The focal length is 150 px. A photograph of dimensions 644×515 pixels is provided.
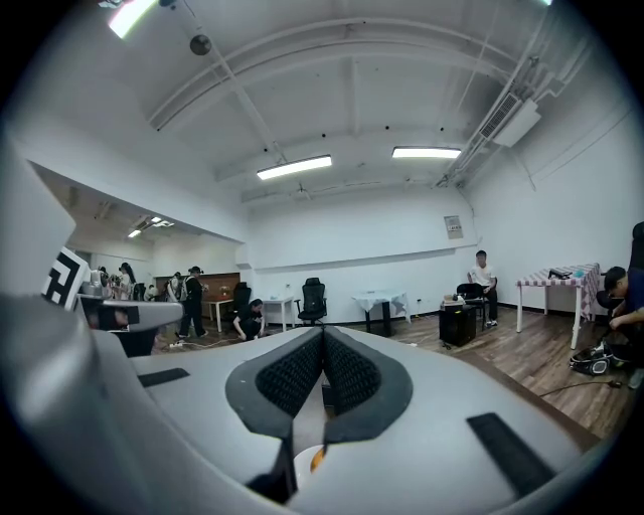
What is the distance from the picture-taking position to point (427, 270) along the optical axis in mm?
3148

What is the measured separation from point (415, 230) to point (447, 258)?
1053 mm

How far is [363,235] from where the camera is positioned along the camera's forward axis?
3.488 m

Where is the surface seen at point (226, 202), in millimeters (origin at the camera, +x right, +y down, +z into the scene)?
(-2237, -1131, 3134)

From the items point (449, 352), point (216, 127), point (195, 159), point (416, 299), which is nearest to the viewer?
point (449, 352)

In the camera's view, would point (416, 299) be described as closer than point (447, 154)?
No

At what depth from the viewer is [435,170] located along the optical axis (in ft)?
9.635

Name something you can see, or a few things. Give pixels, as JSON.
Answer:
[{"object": "plate", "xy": [306, 462]}]

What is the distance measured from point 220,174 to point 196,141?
0.934m

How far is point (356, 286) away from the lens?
11.154ft

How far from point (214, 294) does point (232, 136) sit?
165.79 inches

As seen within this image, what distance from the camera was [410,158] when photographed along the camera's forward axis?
108.43 inches

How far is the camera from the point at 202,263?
4289mm

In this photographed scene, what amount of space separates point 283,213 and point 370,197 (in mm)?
2290

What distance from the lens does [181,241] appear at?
464.2cm

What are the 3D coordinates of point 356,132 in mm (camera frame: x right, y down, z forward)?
(576, -2038, 2201)

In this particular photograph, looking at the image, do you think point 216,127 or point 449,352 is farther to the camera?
point 216,127

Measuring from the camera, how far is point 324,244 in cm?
362.6
